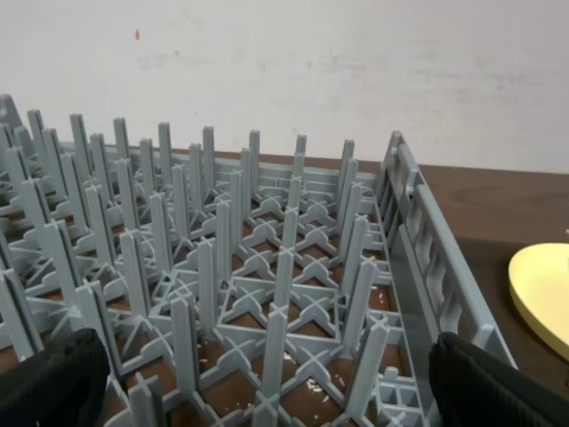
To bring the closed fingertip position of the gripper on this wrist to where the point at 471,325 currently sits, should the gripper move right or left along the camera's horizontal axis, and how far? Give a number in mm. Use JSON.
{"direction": "right", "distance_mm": 104}

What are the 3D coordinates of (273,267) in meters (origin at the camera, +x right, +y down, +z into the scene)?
(-0.011, 0.051, 0.364)

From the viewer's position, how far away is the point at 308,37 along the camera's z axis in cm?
52.9

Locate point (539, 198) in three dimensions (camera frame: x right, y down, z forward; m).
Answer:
(0.361, -0.021, 0.555)

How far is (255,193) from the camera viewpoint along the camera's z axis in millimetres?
478

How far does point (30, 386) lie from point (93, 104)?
0.596 meters

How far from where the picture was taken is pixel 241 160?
1.469ft

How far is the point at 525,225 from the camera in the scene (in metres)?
0.488

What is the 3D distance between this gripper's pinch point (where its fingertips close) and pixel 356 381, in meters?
0.146

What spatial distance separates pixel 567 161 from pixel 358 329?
564mm

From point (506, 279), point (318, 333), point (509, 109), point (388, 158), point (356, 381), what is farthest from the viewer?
point (509, 109)

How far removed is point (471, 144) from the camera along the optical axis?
614 millimetres

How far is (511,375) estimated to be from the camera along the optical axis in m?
0.072

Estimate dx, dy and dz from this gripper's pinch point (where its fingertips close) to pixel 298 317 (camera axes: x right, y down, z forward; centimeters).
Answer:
(1.6, 5.0, 21.6)

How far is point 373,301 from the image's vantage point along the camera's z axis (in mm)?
340

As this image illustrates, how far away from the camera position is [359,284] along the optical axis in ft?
0.822

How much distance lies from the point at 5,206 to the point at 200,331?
0.279m

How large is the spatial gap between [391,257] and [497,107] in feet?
1.190

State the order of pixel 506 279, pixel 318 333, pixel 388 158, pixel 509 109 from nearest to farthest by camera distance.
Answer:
pixel 318 333 < pixel 506 279 < pixel 388 158 < pixel 509 109

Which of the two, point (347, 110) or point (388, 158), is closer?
point (388, 158)

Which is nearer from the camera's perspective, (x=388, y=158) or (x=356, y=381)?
(x=356, y=381)

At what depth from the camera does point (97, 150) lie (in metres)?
0.450

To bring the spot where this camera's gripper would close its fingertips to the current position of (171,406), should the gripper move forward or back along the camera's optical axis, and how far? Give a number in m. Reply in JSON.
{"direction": "forward", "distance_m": 0.144}

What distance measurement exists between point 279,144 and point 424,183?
1.031 ft

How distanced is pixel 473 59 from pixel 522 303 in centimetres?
36.9

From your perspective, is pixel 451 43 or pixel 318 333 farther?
pixel 451 43

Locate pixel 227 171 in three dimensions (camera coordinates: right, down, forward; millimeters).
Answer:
(-75, -55, 499)
